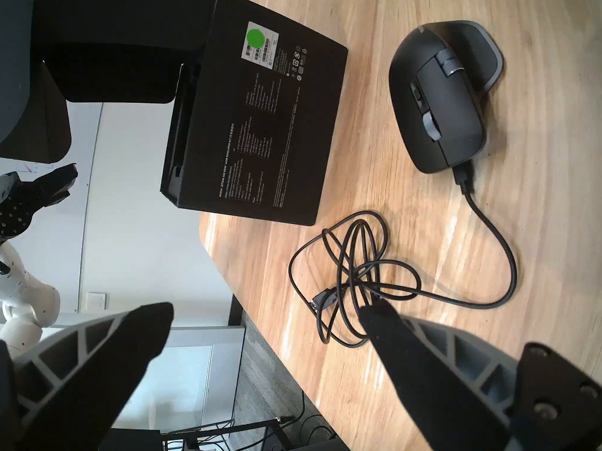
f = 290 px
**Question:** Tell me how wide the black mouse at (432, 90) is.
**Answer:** Around 0.065 metres across.

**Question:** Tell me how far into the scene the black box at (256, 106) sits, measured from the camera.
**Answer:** Maybe 0.275 metres.

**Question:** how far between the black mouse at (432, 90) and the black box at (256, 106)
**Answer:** Close to 0.161 metres.

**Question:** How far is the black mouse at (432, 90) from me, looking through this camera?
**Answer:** I'd say 0.166 metres.

